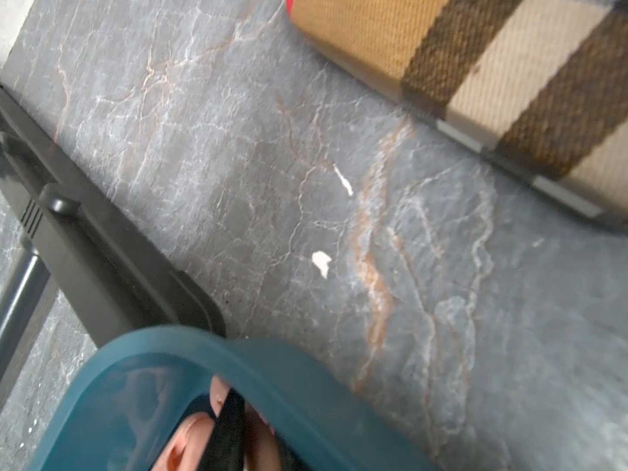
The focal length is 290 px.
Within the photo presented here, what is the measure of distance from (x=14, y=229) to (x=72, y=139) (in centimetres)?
9.4

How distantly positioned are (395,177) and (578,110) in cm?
5.1

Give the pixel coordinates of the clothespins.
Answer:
[176,452]

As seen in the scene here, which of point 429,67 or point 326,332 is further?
point 326,332

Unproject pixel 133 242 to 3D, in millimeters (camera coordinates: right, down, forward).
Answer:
(-94, 3, 139)

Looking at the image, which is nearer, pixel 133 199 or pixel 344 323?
pixel 344 323

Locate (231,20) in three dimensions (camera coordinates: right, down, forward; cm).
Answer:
(-4.7, -11.3, 15.9)

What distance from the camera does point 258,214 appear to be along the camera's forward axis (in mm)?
136

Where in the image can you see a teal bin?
[140, 357]

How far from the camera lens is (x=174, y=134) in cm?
16.0

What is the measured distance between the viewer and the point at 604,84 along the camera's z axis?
3.07 inches

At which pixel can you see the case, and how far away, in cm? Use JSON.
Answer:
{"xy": [519, 83], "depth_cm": 8.5}

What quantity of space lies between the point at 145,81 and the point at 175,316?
0.150 metres

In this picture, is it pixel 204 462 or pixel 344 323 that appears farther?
pixel 344 323

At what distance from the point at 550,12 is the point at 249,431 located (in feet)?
0.399

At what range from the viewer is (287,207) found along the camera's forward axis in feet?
0.433

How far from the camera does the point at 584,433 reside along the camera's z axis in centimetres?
9.5

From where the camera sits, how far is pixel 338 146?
12.9 centimetres

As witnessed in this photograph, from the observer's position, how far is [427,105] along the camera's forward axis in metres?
0.102

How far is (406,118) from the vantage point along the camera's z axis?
0.402 feet
